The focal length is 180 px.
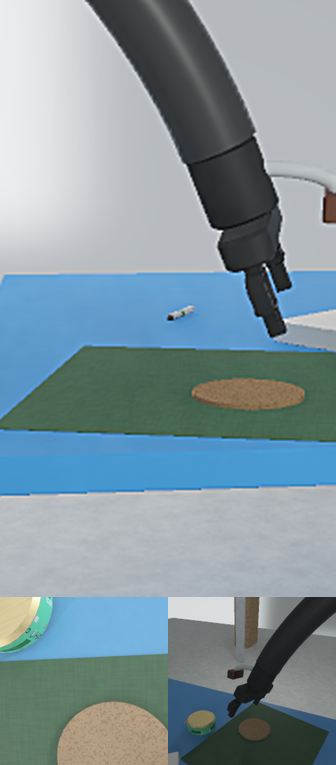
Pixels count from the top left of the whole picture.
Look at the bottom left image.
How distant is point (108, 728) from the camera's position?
0.151 meters

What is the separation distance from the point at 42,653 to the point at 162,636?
10.1 centimetres

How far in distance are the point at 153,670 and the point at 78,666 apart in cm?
6.1

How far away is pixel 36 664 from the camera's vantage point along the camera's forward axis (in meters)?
0.161

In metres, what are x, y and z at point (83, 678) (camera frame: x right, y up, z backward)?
(0.000, 0.002, -0.156)

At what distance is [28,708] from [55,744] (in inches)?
1.61

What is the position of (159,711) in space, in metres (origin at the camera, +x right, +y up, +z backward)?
(0.061, -0.025, -0.149)

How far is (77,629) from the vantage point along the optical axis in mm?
156

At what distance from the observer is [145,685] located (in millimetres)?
150

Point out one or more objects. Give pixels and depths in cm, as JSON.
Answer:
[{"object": "can", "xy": [4, 622], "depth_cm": 12.7}, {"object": "coaster", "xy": [116, 737], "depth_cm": 15.1}]

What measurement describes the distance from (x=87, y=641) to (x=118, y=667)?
1.37 inches

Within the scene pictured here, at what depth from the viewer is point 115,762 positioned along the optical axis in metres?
0.152

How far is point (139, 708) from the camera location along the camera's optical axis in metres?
0.147

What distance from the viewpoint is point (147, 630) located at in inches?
5.85

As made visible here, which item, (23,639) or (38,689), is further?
(38,689)

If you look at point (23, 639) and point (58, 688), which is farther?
point (58, 688)

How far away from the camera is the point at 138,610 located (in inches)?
5.86
